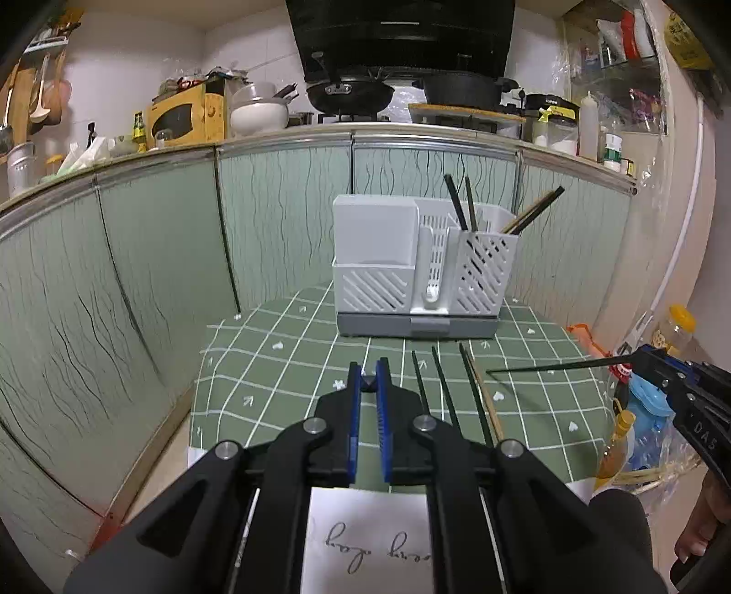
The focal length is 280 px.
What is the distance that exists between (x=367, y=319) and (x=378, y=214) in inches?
5.47

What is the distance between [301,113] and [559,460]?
1.302m

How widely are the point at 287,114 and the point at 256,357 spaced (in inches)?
30.24

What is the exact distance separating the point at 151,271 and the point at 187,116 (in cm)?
73.3

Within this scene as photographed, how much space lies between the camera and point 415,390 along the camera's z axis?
31.4cm

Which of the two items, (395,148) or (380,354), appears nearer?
(380,354)

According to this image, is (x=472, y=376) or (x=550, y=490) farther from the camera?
(x=472, y=376)

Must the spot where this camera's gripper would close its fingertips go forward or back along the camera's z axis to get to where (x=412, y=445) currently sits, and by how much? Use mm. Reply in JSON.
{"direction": "back", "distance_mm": 58}

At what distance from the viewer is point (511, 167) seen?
0.609 metres

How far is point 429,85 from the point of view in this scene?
2.506ft

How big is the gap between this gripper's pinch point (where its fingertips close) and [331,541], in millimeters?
158

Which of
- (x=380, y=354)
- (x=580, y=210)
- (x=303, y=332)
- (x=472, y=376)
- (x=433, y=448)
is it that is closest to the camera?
(x=433, y=448)

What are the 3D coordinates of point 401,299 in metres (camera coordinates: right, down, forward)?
(0.048, -0.005, 0.371)

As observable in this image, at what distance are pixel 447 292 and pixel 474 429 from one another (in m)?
0.184

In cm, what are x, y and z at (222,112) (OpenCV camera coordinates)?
(-55.6, -74.6, 80.3)

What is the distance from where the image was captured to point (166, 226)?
596 millimetres

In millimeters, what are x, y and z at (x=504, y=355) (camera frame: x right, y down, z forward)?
(198, 74, 363)

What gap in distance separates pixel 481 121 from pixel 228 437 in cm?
112.5

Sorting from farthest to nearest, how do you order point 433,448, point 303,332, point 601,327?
point 601,327, point 303,332, point 433,448

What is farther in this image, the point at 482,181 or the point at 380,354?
the point at 482,181

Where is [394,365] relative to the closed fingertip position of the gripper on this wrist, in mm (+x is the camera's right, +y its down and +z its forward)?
(38, 44, 221)

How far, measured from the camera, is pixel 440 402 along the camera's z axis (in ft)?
0.976

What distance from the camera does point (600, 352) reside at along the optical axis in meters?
0.612

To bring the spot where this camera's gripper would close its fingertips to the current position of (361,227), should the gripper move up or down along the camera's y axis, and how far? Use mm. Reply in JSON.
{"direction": "up", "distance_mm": 130}

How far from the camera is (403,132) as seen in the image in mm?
627

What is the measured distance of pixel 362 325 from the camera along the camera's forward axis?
0.386 metres

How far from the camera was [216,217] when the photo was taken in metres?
0.808
